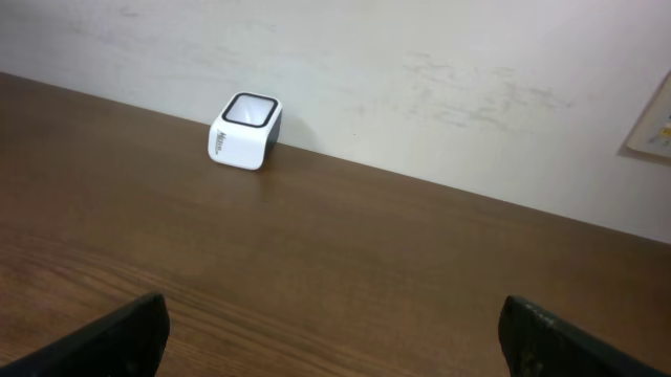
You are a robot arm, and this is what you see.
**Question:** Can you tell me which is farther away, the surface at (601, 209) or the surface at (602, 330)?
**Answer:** The surface at (601, 209)

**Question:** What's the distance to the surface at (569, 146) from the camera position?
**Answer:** About 554mm

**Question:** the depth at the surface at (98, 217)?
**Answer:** About 382mm

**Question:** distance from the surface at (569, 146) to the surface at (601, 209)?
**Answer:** About 138mm

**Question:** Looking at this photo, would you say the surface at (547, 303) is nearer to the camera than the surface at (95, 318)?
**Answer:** No

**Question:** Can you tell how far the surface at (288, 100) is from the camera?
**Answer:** About 626mm

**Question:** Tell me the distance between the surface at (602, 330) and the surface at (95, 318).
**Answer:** About 498mm

